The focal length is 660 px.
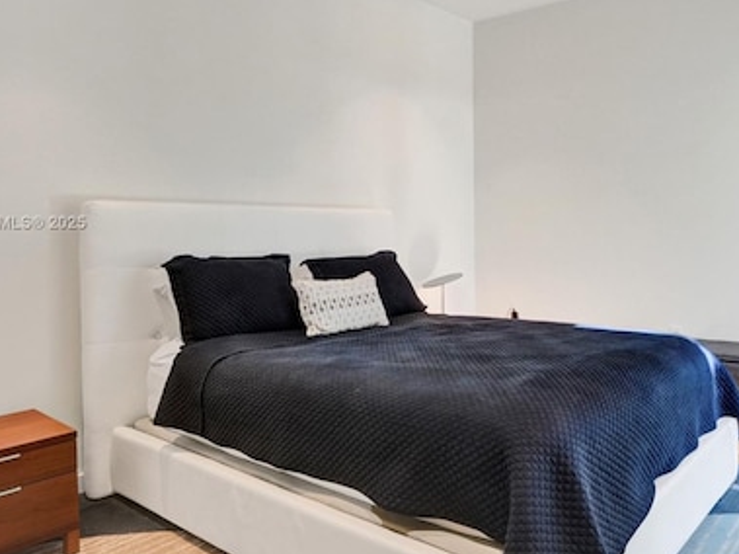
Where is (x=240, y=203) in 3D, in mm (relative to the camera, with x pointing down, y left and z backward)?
(-401, 675, -3667)

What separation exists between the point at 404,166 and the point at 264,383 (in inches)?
104

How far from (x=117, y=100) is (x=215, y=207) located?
0.65 m

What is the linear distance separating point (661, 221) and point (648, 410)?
259 centimetres

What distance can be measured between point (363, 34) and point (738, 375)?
3102 mm

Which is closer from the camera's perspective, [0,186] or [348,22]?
[0,186]

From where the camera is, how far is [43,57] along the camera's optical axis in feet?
9.70

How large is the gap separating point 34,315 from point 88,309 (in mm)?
211

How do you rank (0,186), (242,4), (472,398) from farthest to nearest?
(242,4) → (0,186) → (472,398)

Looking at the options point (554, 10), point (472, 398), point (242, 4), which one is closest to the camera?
point (472, 398)

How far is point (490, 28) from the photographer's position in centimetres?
510

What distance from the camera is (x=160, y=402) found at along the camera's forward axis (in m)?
2.84

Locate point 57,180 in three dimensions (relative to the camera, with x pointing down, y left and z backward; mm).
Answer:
(-424, 1317, -3027)

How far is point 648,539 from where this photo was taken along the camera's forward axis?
6.30 ft

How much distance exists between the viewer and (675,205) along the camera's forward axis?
413 centimetres

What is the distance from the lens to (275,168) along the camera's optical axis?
3.87 meters

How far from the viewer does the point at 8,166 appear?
289cm

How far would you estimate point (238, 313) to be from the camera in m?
3.04

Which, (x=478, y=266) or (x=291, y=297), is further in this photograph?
(x=478, y=266)

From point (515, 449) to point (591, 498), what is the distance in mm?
229

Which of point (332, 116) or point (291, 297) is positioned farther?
point (332, 116)

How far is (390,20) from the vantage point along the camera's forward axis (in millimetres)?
4496

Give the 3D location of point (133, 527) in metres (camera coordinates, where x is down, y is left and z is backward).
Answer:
(0.95, 0.89, -2.79)
